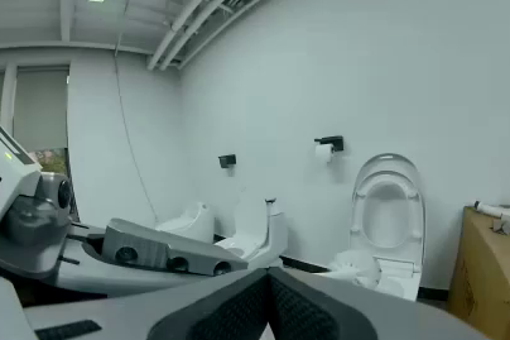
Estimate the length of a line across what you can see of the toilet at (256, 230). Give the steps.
Actual size ~ 46.5 cm
Edge pixels: (235, 219), (286, 247)
Size in the image = sqrt((286 - 235)**2 + (247 - 219)**2) = 58 px
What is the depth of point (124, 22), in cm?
154.3
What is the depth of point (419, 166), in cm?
93.4
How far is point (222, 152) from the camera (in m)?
2.149
